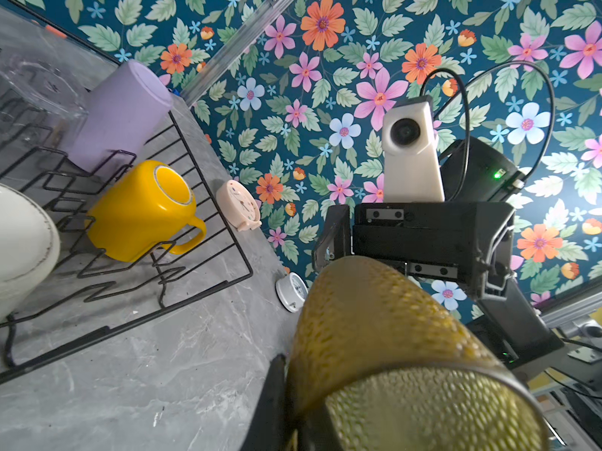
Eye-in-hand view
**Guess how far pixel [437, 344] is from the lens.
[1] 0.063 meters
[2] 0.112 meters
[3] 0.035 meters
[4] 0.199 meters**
1

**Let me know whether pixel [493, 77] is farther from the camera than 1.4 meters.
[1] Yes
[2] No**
2

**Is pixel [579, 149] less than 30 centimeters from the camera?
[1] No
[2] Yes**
1

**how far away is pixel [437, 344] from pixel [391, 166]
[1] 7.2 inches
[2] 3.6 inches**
1

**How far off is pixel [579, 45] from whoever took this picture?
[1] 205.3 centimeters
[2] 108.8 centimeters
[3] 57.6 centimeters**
3

